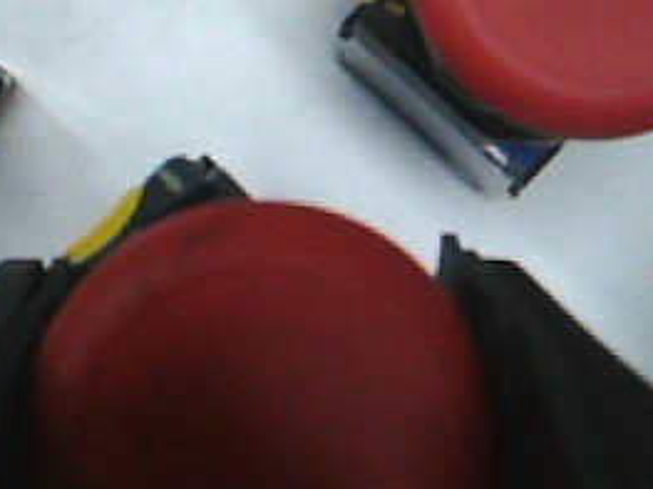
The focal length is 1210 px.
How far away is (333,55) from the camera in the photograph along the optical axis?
19.7cm

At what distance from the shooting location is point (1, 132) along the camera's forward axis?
0.193 meters

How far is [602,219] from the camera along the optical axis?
0.199 meters

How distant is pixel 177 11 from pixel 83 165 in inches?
1.16

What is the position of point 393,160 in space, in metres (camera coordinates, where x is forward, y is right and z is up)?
(0.197, 0.011, 0.014)

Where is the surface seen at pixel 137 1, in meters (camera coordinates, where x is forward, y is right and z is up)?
(0.195, -0.031, 0.039)

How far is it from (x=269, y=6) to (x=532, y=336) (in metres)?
0.105

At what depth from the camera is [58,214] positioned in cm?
19.4

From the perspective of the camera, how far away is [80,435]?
0.099 m

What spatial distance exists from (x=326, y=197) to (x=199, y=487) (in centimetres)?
10.2

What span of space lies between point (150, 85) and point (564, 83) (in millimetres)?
89

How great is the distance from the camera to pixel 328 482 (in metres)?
0.099

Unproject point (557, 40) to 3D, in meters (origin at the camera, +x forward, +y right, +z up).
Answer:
(0.123, 0.023, 0.021)

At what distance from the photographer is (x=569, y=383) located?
0.321ft

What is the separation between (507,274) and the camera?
0.118 m

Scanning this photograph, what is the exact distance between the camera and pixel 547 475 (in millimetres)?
94

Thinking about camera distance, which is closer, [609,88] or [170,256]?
[170,256]

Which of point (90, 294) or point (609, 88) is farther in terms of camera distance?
point (609, 88)

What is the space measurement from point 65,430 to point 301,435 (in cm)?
1.9
